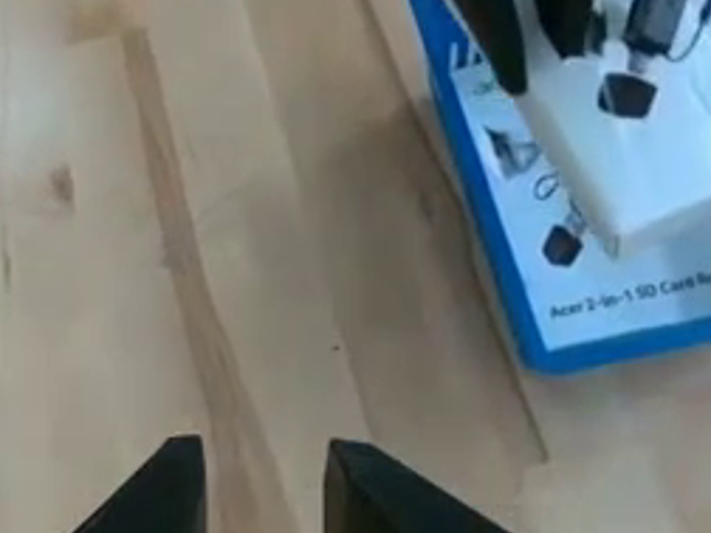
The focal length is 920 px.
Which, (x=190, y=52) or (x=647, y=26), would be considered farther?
(x=190, y=52)

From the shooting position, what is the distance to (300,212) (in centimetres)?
36.2

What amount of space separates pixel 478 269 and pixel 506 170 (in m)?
0.037

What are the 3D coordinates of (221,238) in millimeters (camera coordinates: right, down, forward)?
(-53, -11, 357)

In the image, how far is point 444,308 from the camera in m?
0.348

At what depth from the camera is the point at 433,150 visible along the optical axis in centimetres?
37.5

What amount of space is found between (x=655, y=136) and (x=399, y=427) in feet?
0.433

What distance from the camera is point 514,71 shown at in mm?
262

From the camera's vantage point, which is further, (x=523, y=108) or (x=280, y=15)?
(x=280, y=15)

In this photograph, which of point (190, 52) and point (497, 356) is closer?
point (497, 356)

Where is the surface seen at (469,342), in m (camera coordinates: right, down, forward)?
(0.039, 0.028, 0.343)

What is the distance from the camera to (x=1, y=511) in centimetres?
30.9

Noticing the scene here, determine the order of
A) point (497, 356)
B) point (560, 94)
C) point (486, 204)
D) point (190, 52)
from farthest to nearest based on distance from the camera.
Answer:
point (190, 52) > point (497, 356) > point (486, 204) > point (560, 94)

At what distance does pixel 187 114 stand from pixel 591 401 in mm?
191

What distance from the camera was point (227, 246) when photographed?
0.355 m

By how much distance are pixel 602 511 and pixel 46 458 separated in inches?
7.60

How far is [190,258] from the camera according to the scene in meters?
0.353

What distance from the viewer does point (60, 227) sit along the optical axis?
1.169 ft

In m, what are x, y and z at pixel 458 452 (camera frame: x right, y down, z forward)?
(0.034, 0.065, 0.326)

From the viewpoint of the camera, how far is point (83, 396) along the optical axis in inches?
12.94

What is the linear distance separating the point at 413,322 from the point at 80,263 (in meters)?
0.129

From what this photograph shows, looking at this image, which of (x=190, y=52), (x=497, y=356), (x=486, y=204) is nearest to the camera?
(x=486, y=204)

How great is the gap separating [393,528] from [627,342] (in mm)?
217
